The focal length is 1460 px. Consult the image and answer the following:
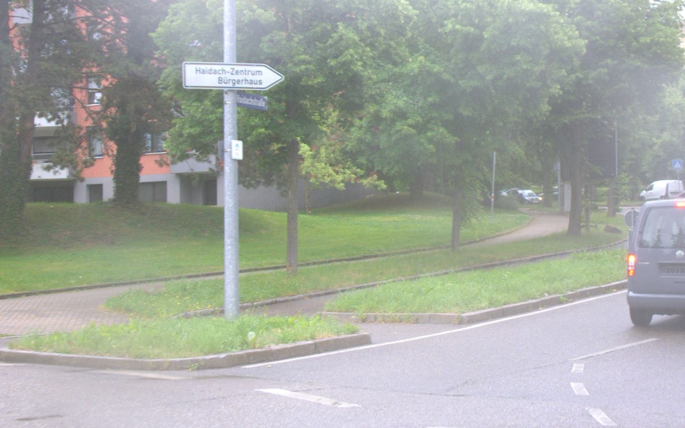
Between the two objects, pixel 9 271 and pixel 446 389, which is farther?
pixel 9 271

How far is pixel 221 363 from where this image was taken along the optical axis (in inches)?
623

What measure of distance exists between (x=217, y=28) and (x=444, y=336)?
1427 centimetres

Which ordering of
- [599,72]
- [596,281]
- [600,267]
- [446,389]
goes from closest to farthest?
[446,389]
[596,281]
[600,267]
[599,72]

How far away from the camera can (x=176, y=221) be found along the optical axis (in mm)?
48287

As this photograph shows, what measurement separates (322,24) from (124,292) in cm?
737

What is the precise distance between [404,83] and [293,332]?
2309cm

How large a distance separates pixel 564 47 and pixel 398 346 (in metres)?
19.9

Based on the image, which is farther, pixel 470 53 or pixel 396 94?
pixel 470 53

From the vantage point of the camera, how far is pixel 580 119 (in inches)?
1820

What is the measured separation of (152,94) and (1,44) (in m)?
4.43

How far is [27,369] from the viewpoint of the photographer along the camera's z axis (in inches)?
651

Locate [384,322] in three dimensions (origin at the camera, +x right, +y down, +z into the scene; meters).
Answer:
(0.66, 1.70, 22.92)

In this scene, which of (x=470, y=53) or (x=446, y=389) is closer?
(x=446, y=389)

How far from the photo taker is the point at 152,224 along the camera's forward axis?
47241 millimetres

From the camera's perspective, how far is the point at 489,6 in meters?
37.5

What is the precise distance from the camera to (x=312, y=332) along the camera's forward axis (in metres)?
17.8

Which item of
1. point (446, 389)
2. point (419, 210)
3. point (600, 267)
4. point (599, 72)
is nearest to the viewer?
point (446, 389)

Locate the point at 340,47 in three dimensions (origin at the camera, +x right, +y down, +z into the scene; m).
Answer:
(-0.04, -3.51, 30.94)

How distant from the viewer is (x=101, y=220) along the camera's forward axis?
4670cm

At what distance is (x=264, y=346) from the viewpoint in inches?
659

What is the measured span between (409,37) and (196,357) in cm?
1844

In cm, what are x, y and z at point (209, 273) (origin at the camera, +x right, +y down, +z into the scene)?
(-329, 147, 3597)
